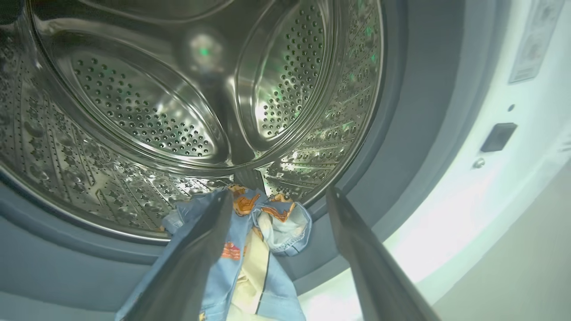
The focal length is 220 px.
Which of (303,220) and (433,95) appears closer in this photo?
(433,95)

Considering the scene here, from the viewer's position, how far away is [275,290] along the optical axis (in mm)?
179

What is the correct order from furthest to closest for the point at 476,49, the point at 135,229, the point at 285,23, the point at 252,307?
the point at 285,23
the point at 135,229
the point at 252,307
the point at 476,49

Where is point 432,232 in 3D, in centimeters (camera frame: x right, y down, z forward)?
(13.8, 5.6, 20.1)

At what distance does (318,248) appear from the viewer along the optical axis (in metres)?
0.203

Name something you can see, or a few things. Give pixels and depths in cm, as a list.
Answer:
- cloth (267, 228): 21.1 cm

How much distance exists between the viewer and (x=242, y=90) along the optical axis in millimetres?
427

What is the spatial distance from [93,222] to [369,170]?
0.865 feet

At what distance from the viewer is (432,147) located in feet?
0.426

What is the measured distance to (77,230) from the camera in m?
0.192

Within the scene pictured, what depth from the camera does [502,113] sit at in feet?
0.437

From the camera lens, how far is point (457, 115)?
120 mm

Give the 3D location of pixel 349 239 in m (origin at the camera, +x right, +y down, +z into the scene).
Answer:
(0.022, 0.023, 0.074)

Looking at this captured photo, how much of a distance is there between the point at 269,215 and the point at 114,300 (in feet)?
0.460

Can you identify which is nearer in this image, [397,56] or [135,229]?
[397,56]

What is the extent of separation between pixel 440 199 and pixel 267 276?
157mm

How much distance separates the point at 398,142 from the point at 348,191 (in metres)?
0.067

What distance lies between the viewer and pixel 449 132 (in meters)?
0.127
